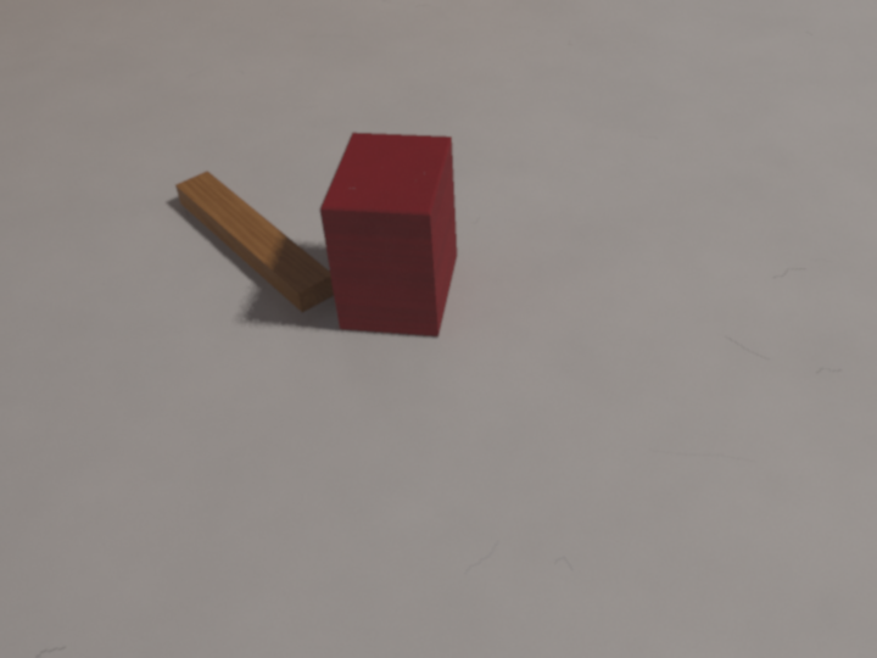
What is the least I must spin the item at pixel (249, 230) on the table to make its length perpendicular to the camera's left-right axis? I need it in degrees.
37 deg
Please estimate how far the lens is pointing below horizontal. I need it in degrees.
43 deg
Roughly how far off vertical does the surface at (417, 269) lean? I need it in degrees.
0 deg
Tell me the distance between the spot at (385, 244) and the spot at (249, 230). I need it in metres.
0.10 meters
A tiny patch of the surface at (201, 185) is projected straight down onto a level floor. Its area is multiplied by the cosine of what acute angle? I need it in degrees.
0 deg
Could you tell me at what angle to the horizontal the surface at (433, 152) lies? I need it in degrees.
0 deg
